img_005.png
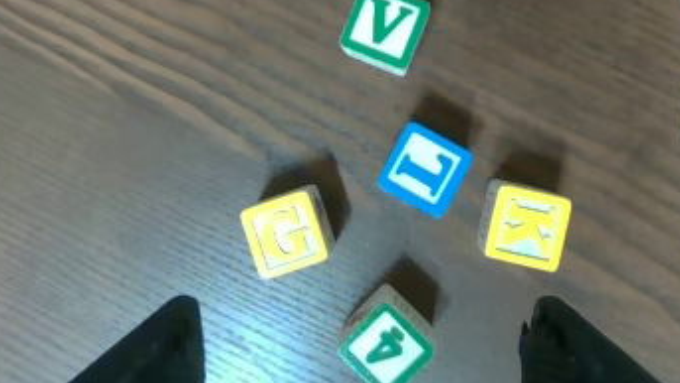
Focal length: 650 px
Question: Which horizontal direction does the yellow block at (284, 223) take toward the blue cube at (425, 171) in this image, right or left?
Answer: right

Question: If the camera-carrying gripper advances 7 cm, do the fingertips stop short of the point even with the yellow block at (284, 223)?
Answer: yes

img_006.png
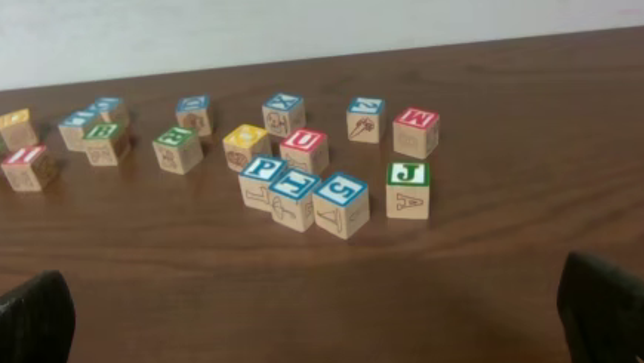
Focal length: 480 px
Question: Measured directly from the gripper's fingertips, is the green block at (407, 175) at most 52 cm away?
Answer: yes

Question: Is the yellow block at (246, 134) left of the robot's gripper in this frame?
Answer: yes

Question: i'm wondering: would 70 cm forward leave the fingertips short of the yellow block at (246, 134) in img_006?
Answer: no

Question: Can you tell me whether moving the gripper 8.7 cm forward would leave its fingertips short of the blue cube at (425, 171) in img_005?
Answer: yes

